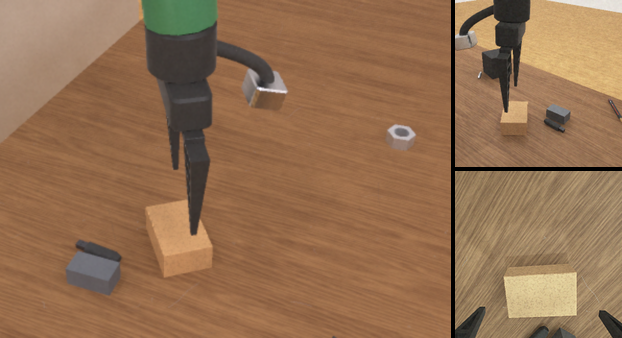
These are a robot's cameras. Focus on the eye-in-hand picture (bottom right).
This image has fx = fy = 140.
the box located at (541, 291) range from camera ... 0.152m
